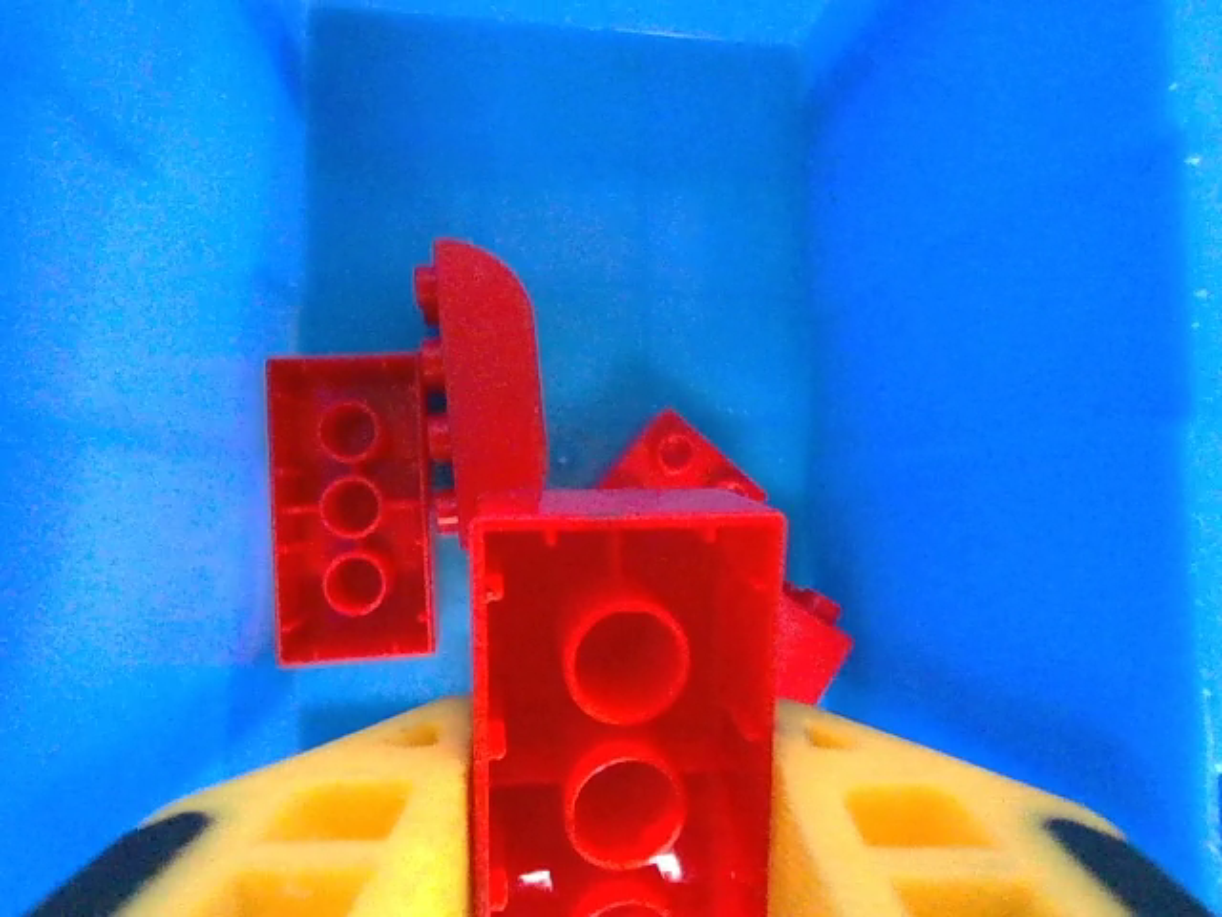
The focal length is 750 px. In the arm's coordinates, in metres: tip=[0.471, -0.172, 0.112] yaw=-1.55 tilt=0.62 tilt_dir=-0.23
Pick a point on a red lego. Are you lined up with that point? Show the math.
Red lego: pixel (627, 709)
Where the gripper would land if lowered vertically: (619, 692)
Gap right in the picture: about -0.002 m
Gap up in the picture: about 0.002 m
Picture right, in the arm's axes = (cos(yaw), sin(yaw)) = (cos(-1.55), sin(-1.55)) = (0.021, -1.000)
Picture up, in the arm's axes = (-sin(yaw), cos(yaw)) = (1.000, 0.021)
Move = gap right * picture right + gap up * picture up = -0.002 * (0.021, -1.000) + 0.002 * (1.000, 0.021) = (0.002, 0.002) m
Target = tip + move = (0.471, -0.172) + (0.002, 0.002) = (0.473, -0.170) m
Length of the move = sqrt(0.002^2 + 0.002^2) = 0.003 m
Lined up (within 0.02 m)? 0.003 < 0.02, so yes
